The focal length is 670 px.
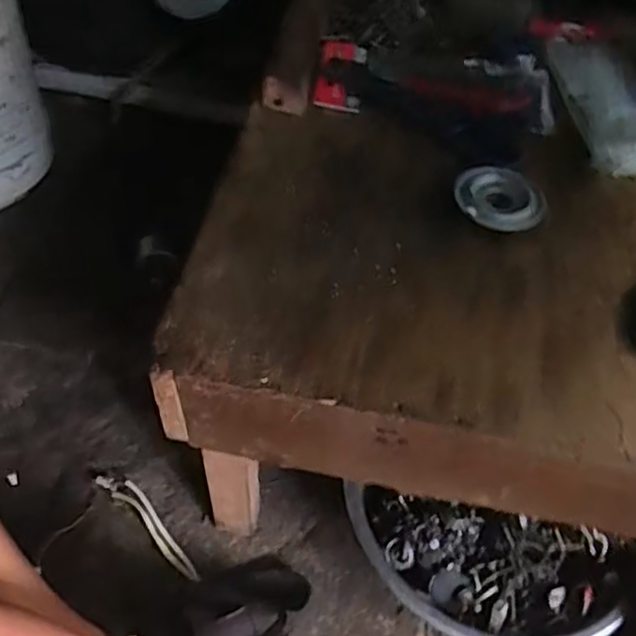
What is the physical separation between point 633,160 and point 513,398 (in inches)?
11.24

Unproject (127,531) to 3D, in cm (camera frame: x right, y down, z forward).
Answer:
(-19.9, 22.3, 70.4)

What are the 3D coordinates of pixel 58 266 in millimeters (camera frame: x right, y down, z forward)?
(-339, -68, 880)

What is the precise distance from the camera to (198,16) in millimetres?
944

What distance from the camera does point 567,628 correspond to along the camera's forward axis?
1.959 feet

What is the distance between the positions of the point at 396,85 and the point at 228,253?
276 mm

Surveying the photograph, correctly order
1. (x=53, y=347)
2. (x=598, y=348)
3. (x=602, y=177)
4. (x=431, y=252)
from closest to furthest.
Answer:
1. (x=598, y=348)
2. (x=431, y=252)
3. (x=602, y=177)
4. (x=53, y=347)

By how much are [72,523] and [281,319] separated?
1.267 feet

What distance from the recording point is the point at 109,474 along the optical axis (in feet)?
2.414

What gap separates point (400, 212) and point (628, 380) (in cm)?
21.5

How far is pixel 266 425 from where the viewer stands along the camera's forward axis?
1.569ft

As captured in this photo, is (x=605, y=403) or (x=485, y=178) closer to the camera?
(x=605, y=403)

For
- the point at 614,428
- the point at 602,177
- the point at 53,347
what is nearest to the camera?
the point at 614,428

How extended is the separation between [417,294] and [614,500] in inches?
7.76

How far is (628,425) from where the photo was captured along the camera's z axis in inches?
17.52

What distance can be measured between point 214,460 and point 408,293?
0.225m

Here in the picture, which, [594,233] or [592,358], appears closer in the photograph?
[592,358]

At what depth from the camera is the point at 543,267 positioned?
529mm

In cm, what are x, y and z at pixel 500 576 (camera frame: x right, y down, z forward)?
(17.4, 24.6, 64.2)

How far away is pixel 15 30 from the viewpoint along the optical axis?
2.673 ft

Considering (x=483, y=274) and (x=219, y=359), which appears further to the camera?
(x=483, y=274)

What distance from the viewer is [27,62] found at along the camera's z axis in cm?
84.7

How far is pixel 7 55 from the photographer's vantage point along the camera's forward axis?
80.3 centimetres
